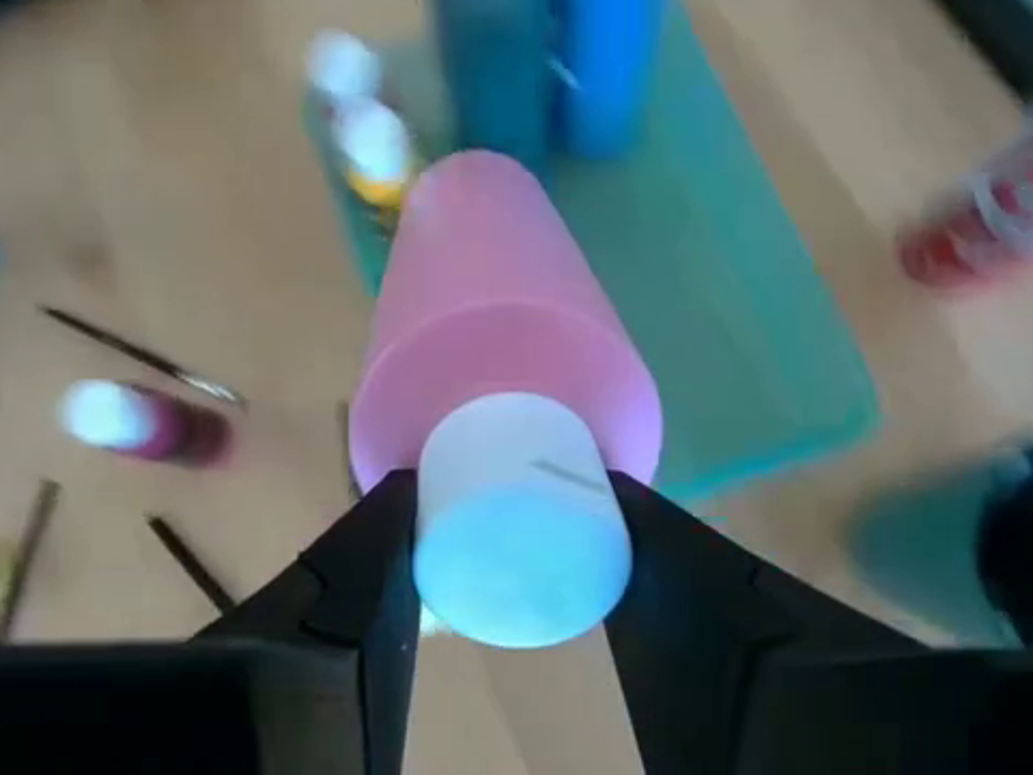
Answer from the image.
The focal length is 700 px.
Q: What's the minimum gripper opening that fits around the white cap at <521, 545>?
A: To fit around the white cap at <521, 545>, the fingers should spread 2.5cm.
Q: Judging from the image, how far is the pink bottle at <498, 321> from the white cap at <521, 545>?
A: Measured point to point, the pink bottle at <498, 321> and the white cap at <521, 545> are 3.6cm apart.
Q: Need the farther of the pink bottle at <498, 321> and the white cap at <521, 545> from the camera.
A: Checking the pink bottle at <498, 321> against the white cap at <521, 545>, the farther from the camera turns out to be the pink bottle.
